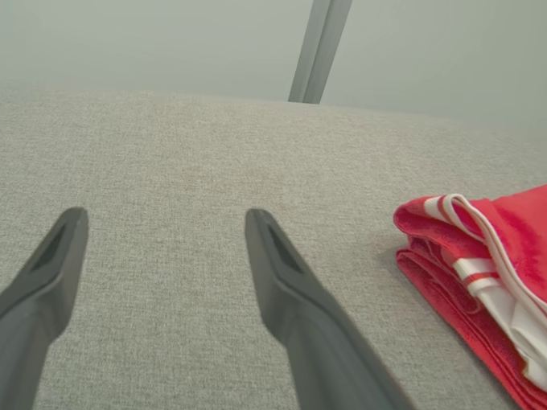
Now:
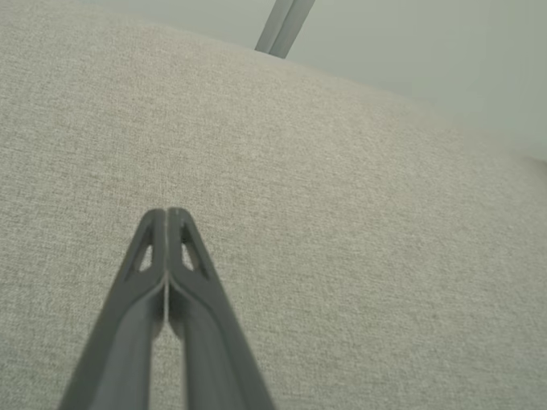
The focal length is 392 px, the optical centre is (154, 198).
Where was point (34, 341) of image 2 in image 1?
[131, 384]
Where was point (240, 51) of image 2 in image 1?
[272, 107]
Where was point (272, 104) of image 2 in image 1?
[308, 152]
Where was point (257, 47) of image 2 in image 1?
[291, 93]
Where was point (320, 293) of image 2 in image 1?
[376, 321]
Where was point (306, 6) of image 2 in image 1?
[332, 47]
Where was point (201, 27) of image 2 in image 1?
[235, 86]
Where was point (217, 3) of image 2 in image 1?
[246, 62]
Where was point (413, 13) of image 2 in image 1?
[440, 33]
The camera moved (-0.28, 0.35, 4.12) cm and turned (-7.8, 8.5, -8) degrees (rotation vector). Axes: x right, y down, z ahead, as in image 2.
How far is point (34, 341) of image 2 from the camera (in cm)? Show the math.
In image 1: (131, 384)
Lens distortion: small
With the camera's turn undone = (131, 384) rotated by (7.8, -8.5, 8) degrees = (53, 317)
Parallax in y = 317 − 341 = -24 px
Pixels from centre = 317 − 198 = 119 px
Depth = (focal length × move down − pixels from centre × move ahead) / parallax = (392 × 0.35 − 119 × 4.12) / (-24) = (137.2 − 490.28) / (-24) = -353.08 / (-24) = 14.7 cm
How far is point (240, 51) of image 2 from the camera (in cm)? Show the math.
In image 1: (272, 107)
Lens distortion: small
With the camera's turn undone = (272, 107) rotated by (7.8, -8.5, 8) degrees = (229, 67)
Parallax in y = 67 − 51 = 16 px
Pixels from centre = 67 − 198 = -131 px
Depth = (focal length × move down − pixels from centre × move ahead) / parallax = (392 × 0.35 − (-131) × 4.12) / 16 = (137.2 − (-539.72)) / 16 = 676.92 / 16 = 42.3 cm
